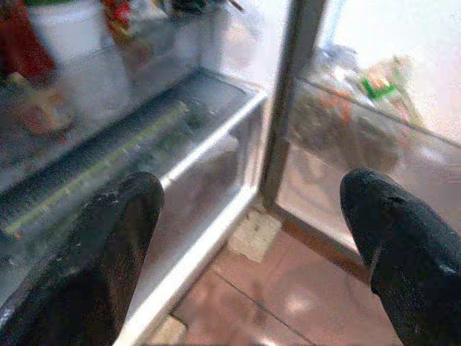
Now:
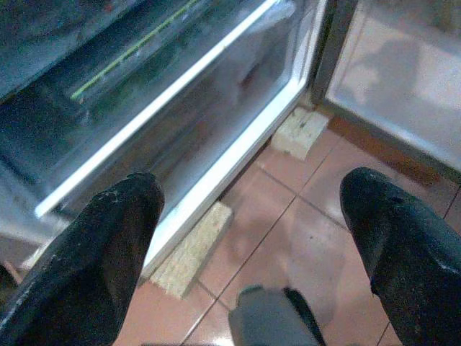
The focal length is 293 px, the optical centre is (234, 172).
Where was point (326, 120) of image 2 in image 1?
[279, 223]
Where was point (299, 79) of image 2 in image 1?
[251, 186]
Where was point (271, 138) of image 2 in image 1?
[227, 241]
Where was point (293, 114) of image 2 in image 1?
[248, 218]
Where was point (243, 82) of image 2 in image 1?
[195, 198]
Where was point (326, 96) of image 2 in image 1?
[276, 203]
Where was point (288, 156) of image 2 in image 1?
[244, 259]
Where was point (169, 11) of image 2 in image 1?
[121, 143]
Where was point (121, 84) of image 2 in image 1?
[64, 216]
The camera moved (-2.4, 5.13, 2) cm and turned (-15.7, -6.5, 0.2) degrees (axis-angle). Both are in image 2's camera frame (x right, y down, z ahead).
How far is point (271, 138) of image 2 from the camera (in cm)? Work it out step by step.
Same point in image 1: (227, 241)
Lens distortion: small
With the camera's turn undone = (227, 241) rotated by (15.7, 6.5, -0.2) degrees = (260, 159)
Shift in y = 159 - 138 = 21 px
Pixels from centre = 159 - 172 = -13 px
Depth = (focal length · move down - pixels from centre · move ahead) / shift = (293 · 5.13 - (-13) · 2) / 21 = (1503.09 - (-26)) / 21 = 1529.09 / 21 = 72.8 cm
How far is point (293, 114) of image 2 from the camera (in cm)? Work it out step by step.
Same point in image 1: (248, 218)
Lens distortion: small
With the camera's turn undone = (248, 218) rotated by (15.7, 6.5, -0.2) degrees = (282, 137)
Shift in y = 137 - 114 = 23 px
Pixels from centre = 137 - 172 = -35 px
Depth = (focal length · move down - pixels from centre · move ahead) / shift = (293 · 5.13 - (-35) · 2) / 23 = (1503.09 - (-70)) / 23 = 1573.09 / 23 = 68.4 cm
